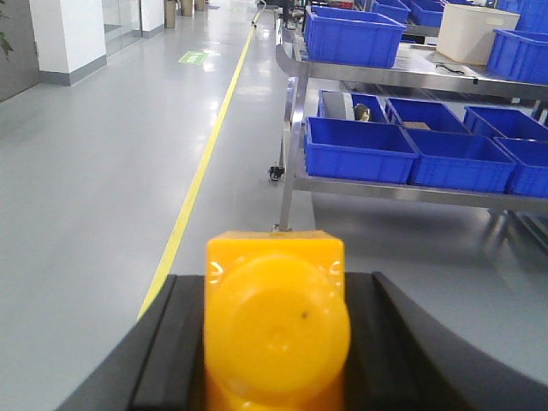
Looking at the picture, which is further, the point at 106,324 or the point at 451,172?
the point at 451,172

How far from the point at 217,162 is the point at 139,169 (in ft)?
1.571

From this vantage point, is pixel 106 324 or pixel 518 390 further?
pixel 106 324

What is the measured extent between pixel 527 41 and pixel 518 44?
6.6cm

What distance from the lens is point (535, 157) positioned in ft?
6.759

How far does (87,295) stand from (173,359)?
5.481 ft

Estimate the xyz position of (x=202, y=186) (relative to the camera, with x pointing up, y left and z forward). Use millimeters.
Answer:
(35, 399, 2403)

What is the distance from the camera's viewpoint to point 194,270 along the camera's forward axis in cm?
173.7

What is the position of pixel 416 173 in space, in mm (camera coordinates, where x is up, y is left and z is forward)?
(80, -603, 1782)

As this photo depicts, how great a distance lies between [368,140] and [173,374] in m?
2.022

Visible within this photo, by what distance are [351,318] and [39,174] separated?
8.717ft

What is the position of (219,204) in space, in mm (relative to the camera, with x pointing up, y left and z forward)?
(-63, 281, 2235)

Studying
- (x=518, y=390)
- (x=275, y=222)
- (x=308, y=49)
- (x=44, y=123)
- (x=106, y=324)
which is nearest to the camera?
(x=518, y=390)

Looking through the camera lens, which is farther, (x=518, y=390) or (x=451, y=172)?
(x=451, y=172)

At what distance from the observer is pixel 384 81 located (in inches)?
60.47

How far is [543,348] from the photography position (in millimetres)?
1556

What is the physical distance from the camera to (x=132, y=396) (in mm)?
73

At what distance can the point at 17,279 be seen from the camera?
1.625 meters

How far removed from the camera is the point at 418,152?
5.712 feet

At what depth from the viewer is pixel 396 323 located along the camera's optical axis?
0.092 m

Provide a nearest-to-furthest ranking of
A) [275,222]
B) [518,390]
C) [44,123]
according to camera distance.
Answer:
1. [518,390]
2. [275,222]
3. [44,123]

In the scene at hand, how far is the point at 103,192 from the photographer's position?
227.4cm

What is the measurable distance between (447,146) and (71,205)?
1.859m
